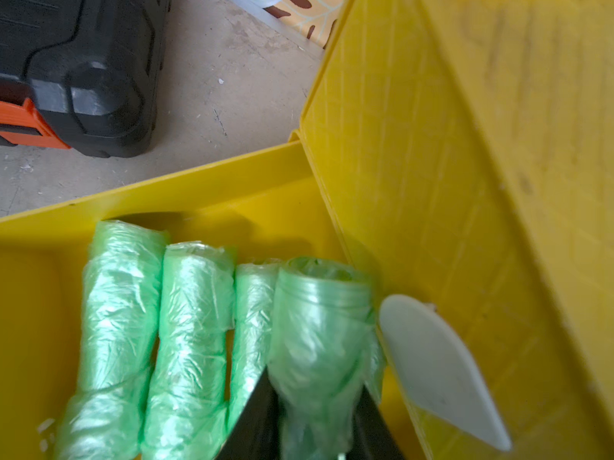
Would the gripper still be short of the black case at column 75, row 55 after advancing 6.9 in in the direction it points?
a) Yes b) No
b)
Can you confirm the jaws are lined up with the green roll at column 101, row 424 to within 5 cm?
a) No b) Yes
a)
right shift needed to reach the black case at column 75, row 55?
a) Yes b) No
b)
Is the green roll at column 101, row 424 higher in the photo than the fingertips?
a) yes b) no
b)
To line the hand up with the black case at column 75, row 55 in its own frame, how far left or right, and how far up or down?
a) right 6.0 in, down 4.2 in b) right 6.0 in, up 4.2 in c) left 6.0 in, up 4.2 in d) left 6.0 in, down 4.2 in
c)
